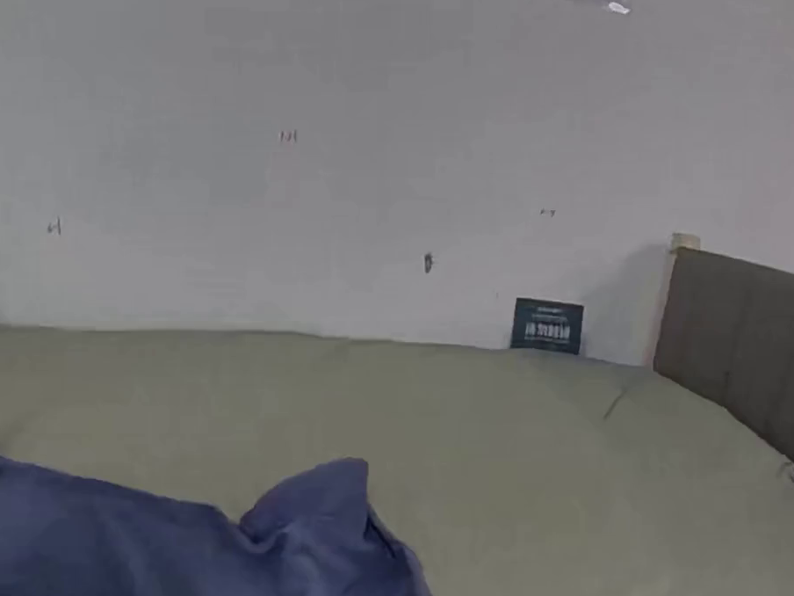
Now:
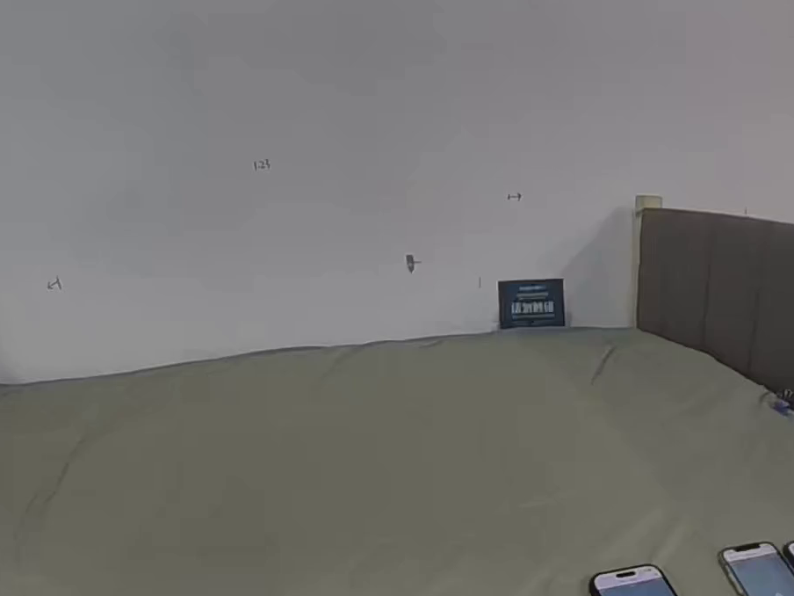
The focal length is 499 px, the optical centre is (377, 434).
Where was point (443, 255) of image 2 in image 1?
[464, 261]
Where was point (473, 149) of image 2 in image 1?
[514, 156]
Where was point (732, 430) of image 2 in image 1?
[747, 499]
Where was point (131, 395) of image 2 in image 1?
[111, 355]
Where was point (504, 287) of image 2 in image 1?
[521, 304]
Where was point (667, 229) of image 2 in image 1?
[701, 273]
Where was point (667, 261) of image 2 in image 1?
[697, 306]
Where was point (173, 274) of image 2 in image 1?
[179, 236]
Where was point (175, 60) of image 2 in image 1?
[219, 13]
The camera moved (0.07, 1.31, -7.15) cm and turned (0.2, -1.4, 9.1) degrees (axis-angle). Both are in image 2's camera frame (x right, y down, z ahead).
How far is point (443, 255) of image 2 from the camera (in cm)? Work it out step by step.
Same point in image 1: (464, 261)
Lens distortion: too large to triangulate
Depth ~ 117.7 cm
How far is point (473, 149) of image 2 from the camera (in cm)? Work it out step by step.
Same point in image 1: (514, 156)
Lens distortion: too large to triangulate
Depth ~ 106.8 cm
